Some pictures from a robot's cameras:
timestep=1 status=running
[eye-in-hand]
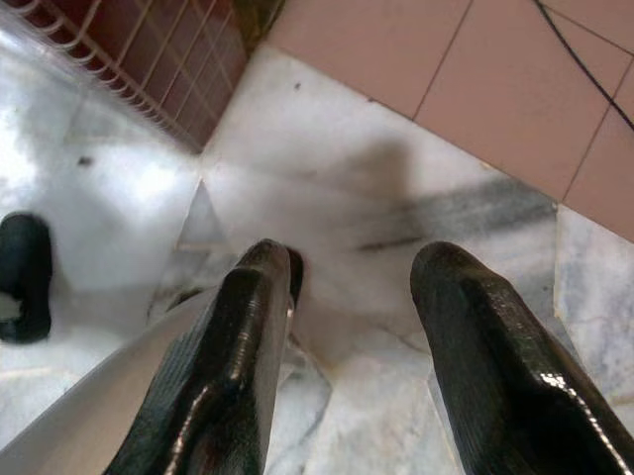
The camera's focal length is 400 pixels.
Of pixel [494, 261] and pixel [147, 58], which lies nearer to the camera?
pixel [147, 58]
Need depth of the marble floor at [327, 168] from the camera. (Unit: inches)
25.9
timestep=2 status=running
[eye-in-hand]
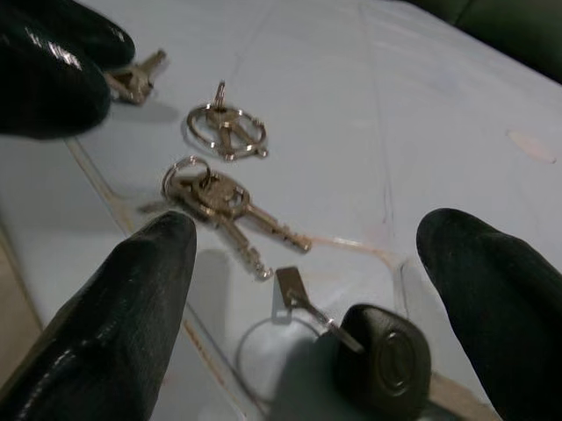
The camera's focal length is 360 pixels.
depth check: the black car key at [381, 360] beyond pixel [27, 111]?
Yes
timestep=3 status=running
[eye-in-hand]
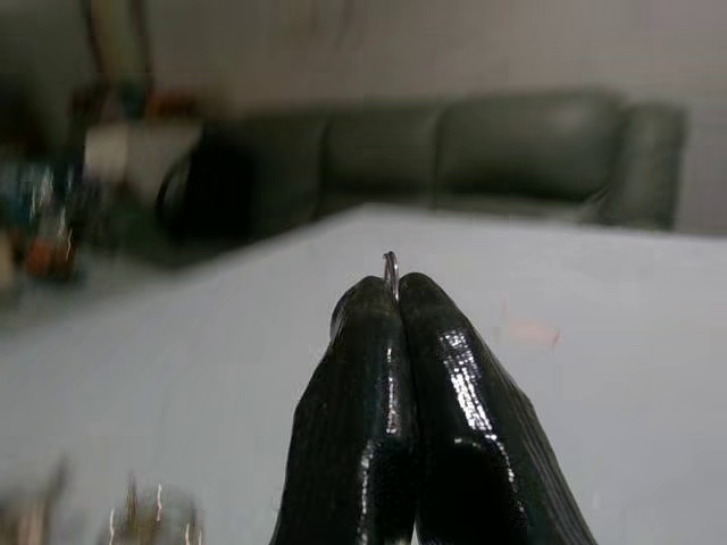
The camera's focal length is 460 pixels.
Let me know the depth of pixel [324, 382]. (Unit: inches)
2.6
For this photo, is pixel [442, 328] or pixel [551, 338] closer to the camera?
pixel [442, 328]
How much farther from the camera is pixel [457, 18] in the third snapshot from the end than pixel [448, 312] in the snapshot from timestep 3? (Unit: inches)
23.7
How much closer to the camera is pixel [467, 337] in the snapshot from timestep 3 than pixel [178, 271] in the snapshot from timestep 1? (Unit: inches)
22.7
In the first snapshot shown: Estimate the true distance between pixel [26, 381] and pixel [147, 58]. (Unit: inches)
22.0
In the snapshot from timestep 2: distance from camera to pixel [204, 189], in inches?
5.8
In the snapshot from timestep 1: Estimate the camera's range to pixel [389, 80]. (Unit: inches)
26.3
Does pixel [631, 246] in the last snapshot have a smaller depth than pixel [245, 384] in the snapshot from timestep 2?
No
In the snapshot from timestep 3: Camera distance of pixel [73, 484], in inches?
9.6
